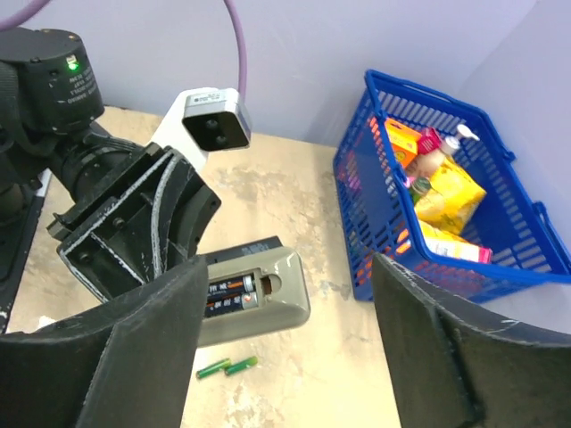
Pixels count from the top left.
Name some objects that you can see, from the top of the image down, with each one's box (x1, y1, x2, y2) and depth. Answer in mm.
- blue plastic basket: [334, 70, 571, 303], 546 mm
- orange box: [385, 119, 421, 168], 656 mm
- plastic bottle: [405, 136, 459, 178], 688 mm
- yellow snack bag: [415, 158, 486, 235], 619 mm
- yellow snack bag: [419, 220, 469, 243], 564 mm
- black AA battery: [207, 274, 256, 303], 208 mm
- black AA battery: [204, 292, 259, 318], 202 mm
- green battery: [225, 356, 258, 376], 460 mm
- green battery: [196, 358, 232, 379], 446 mm

